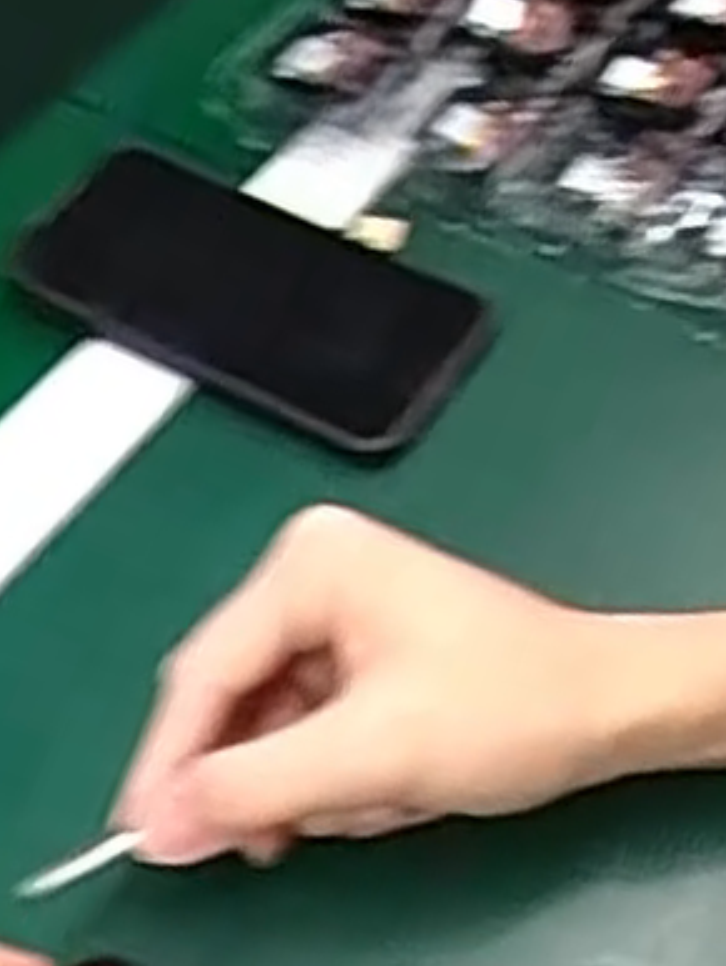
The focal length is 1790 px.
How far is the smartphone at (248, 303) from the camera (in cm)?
60.7
